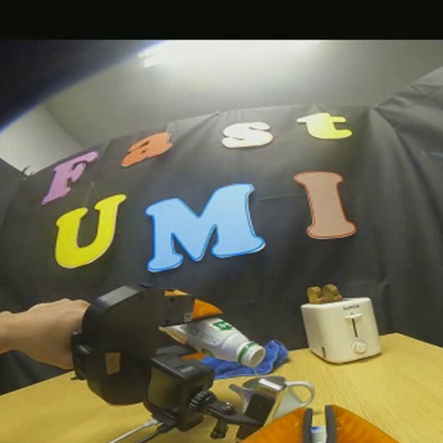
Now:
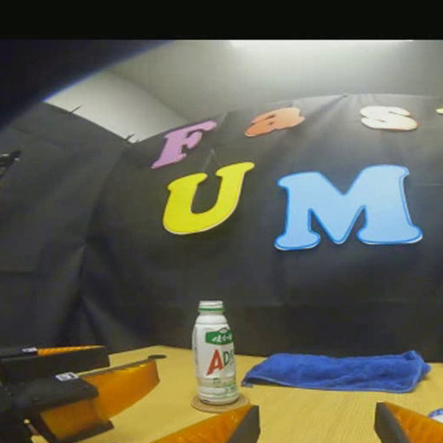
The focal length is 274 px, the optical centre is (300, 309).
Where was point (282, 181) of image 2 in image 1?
[149, 209]
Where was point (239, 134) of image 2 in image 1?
[117, 164]
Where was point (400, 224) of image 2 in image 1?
[245, 236]
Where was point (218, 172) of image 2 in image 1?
[97, 206]
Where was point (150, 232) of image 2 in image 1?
[45, 267]
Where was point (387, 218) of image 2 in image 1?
[234, 232]
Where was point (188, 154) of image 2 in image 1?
[72, 188]
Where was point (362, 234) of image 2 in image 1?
[215, 249]
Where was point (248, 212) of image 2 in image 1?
[125, 240]
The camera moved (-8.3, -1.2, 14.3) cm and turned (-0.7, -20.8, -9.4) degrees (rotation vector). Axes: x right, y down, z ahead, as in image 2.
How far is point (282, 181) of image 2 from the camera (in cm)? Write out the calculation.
In image 1: (149, 209)
Lens distortion: too large to triangulate
Estimated depth: about 74.8 cm
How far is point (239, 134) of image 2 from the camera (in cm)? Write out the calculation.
In image 1: (117, 164)
Lens distortion: too large to triangulate
Estimated depth: about 89.4 cm
